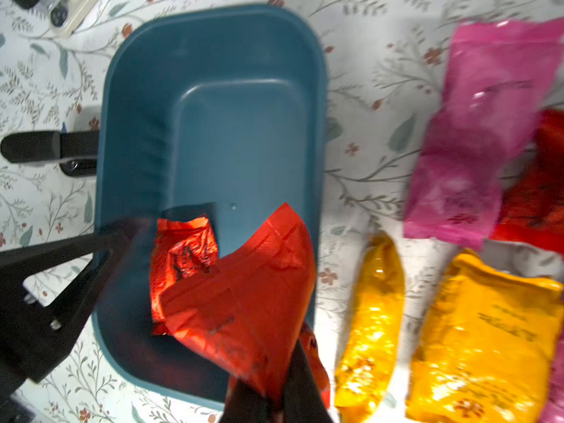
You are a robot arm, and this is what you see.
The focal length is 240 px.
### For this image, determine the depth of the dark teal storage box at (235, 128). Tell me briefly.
22.0 centimetres, roughly.

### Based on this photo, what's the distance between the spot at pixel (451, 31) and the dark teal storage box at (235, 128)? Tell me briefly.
Approximately 18.6 centimetres.

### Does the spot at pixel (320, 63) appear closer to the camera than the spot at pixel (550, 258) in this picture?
yes

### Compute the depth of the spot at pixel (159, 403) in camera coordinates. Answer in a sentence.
I'd say 24.8 centimetres.

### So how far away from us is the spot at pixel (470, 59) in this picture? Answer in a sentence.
It's about 14.4 centimetres away.

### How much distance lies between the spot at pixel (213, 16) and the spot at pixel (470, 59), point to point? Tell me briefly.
Best guess: 16.5 centimetres.

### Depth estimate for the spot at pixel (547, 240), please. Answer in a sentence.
The spot at pixel (547, 240) sits about 14.9 centimetres away.

